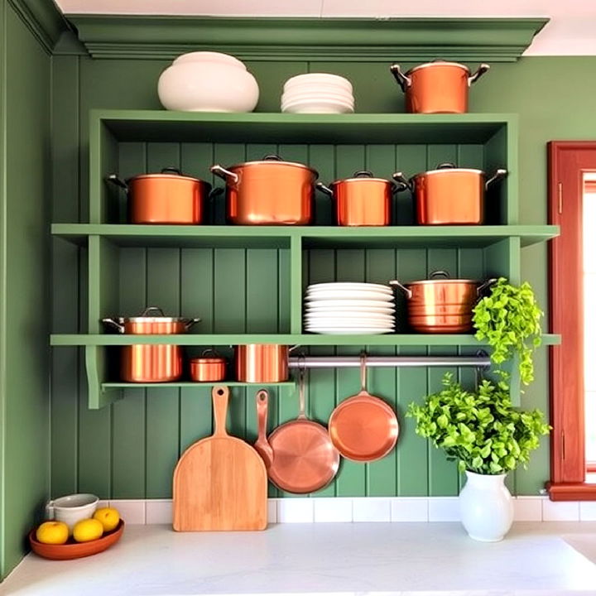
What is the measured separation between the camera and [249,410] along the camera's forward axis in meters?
1.87

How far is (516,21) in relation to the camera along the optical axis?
1.79 metres

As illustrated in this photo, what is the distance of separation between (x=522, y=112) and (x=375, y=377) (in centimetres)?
94

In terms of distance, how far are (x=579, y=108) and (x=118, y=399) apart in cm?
167

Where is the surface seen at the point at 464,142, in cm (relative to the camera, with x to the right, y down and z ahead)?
(51, -47, 188)

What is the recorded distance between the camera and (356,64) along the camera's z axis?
6.21 ft

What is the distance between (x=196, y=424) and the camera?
6.12ft

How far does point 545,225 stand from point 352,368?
688mm

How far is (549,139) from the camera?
192cm

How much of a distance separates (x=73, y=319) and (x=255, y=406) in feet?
1.97

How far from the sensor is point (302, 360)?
182 centimetres

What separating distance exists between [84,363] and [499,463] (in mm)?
1221

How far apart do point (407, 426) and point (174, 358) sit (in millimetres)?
739

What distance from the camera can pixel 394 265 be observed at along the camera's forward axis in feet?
6.20

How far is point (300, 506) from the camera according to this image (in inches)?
73.5

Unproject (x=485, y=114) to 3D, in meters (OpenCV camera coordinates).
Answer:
(0.50, -0.49, 1.65)

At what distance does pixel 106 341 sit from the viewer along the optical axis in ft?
5.12

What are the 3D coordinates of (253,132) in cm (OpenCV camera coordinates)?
(-13, -47, 175)
